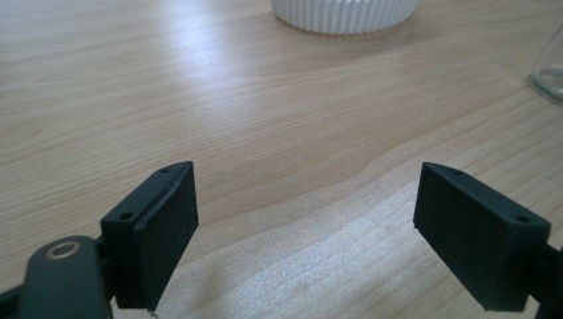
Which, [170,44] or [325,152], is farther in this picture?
[170,44]

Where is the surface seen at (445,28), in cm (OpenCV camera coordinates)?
(15.6, -12.5, 27.2)

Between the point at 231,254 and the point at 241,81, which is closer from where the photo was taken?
the point at 231,254

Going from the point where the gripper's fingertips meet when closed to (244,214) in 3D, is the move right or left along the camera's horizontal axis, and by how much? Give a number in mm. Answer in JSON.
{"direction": "left", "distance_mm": 27}

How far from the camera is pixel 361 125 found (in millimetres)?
179

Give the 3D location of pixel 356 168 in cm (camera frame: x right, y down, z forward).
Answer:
(4.1, 0.5, 15.6)

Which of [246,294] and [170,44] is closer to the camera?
[246,294]

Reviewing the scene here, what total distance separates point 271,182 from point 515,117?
0.167m

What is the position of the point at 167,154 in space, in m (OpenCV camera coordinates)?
(-0.064, -0.003, 0.161)

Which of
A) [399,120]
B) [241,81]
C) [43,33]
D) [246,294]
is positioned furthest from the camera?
[43,33]

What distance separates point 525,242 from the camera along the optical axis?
2.45 inches

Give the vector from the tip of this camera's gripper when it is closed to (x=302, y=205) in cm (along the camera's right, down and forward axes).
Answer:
(0.0, 1.5, 2.7)

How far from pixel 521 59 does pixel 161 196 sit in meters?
0.295

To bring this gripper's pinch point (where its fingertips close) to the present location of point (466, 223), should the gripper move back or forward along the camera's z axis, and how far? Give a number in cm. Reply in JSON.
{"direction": "back", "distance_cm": 3.9}

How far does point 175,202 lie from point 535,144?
0.663 feet

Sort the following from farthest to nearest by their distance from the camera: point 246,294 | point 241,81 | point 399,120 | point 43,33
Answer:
point 43,33, point 241,81, point 399,120, point 246,294

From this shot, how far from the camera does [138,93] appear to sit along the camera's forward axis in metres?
0.199

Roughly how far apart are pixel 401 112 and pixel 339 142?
54 millimetres

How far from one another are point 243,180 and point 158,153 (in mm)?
53

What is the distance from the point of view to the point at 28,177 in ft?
0.492

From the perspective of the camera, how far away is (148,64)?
224 mm

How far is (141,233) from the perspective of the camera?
0.204ft

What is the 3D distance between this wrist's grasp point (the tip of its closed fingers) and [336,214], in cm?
3.4

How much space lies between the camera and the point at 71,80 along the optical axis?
0.687ft

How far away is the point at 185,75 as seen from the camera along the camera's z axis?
215 millimetres

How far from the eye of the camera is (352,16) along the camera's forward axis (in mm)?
242

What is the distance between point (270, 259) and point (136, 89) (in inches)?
6.14
